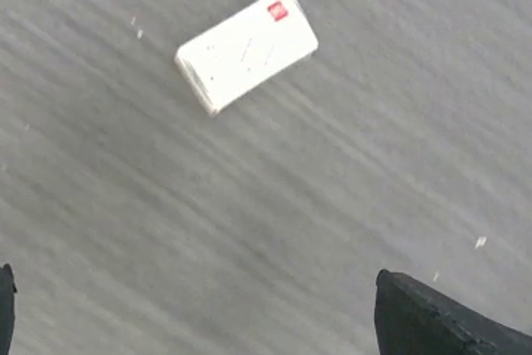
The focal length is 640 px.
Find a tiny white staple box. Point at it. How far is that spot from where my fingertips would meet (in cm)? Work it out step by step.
Where the fingertips would meet: at (192, 289), depth ~ 14.9 cm
Tiny white staple box: at (261, 40), depth ~ 27.4 cm
Forward = object depth - fingertip depth = 27.4 - 14.9 = 12.5 cm
Right of the fingertips ~ 2.8 cm
Down from the fingertips ~ -9.2 cm
Total distance = sqrt(forward**2 + right**2 + down**2) = sqrt(12.5**2 + 2.8**2 + (-9.2)**2) = 15.8 cm
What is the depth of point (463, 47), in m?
0.307
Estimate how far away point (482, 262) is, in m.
0.298
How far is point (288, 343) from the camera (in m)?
0.281
